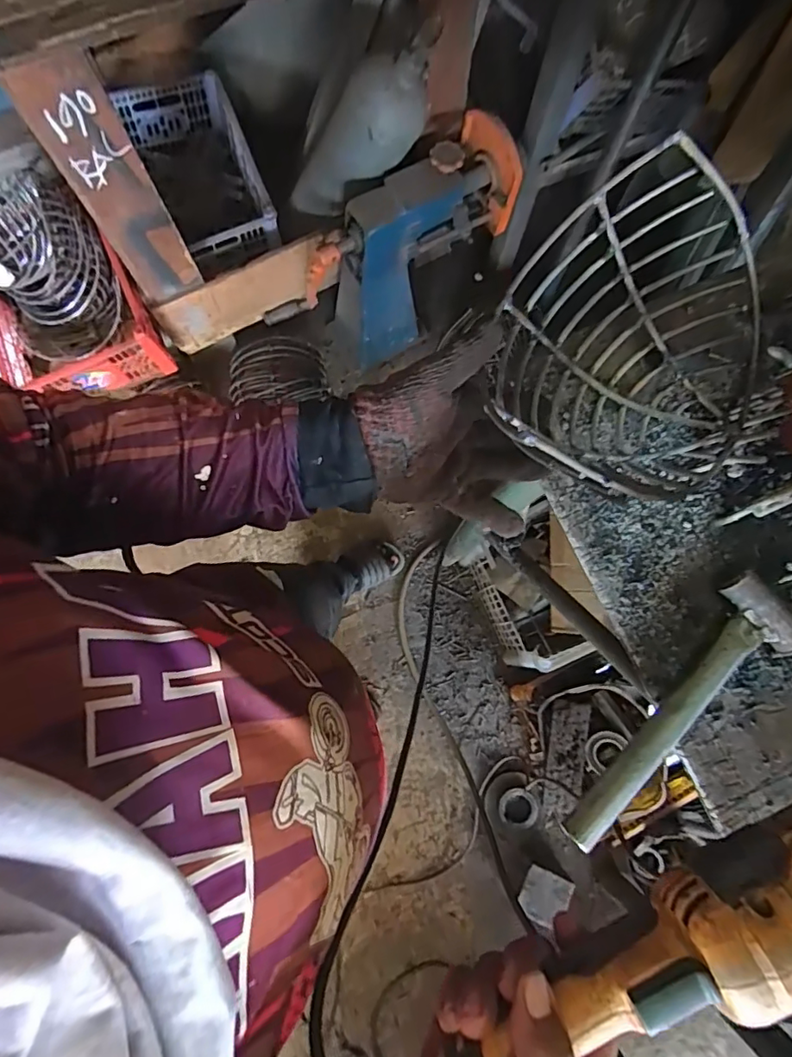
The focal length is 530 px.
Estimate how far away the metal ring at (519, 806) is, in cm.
119.3
